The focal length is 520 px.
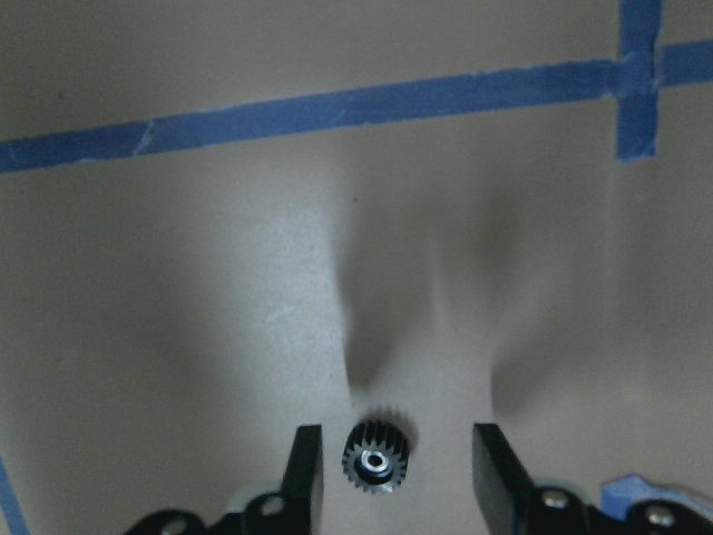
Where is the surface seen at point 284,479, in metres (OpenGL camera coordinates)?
(-0.018, -0.051, -0.125)

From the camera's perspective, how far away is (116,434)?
197mm

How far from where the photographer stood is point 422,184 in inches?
5.90

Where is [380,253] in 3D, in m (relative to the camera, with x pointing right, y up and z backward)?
(0.007, 0.004, -0.159)

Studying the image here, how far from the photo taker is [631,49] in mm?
131

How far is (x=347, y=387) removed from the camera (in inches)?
6.90

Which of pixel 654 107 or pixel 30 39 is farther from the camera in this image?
pixel 30 39

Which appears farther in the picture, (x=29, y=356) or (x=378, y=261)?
(x=29, y=356)

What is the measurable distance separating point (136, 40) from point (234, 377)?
111mm

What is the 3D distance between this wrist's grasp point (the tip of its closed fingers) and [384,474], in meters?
0.018

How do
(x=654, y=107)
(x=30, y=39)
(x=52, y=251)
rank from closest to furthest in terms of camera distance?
(x=654, y=107), (x=30, y=39), (x=52, y=251)

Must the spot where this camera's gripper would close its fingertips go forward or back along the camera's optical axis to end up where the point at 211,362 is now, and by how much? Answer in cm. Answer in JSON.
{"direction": "forward", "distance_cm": 2.0}

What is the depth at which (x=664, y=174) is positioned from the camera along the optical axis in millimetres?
139

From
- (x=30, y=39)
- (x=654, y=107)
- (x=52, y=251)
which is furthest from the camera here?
(x=52, y=251)

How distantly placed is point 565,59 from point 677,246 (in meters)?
0.061

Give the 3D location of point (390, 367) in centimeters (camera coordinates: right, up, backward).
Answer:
(1.0, -3.3, -17.0)

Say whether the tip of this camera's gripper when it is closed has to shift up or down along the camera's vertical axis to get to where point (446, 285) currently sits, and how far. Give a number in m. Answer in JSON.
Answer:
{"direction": "up", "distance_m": 0.052}

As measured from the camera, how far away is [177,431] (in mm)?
192

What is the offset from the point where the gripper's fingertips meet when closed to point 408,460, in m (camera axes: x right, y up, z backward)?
(0.005, -0.010, -0.020)

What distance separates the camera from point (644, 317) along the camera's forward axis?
152mm

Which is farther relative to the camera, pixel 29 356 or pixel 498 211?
pixel 29 356

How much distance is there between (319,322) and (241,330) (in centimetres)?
2.7

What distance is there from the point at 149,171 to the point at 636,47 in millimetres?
142

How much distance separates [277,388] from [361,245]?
60 millimetres

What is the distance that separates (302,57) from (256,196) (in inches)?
1.68

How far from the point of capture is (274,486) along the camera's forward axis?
192 mm

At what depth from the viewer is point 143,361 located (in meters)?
0.185
